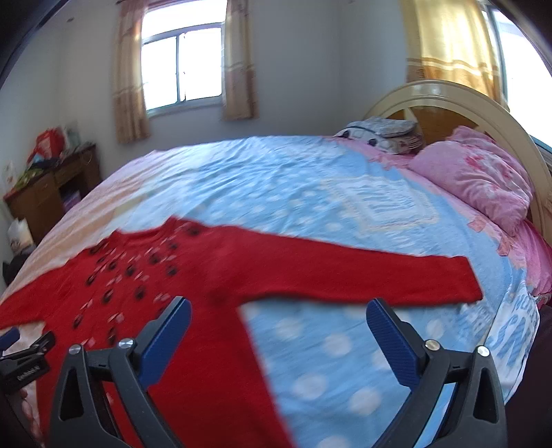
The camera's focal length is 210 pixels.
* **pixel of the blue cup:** no blue cup visible
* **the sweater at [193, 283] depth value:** 280 millimetres
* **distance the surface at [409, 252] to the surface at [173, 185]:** 675 millimetres
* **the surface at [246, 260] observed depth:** 324 millimetres
